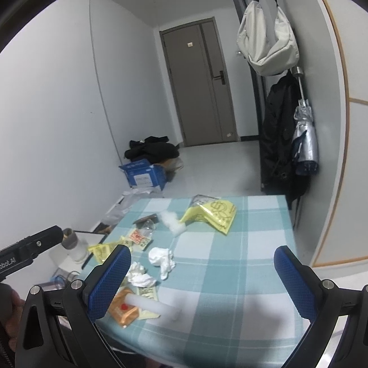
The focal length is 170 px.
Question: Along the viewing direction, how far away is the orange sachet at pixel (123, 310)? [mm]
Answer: 228 mm.

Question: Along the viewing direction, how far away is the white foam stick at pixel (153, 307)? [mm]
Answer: 223 mm.

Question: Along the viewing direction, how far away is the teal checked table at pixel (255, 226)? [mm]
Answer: 334 mm.

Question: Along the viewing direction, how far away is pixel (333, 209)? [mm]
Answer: 331 mm.

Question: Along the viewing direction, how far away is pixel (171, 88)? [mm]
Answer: 2312 mm.

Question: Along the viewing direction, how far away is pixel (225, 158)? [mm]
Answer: 1886 mm.

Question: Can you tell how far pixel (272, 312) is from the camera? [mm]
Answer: 170 mm.

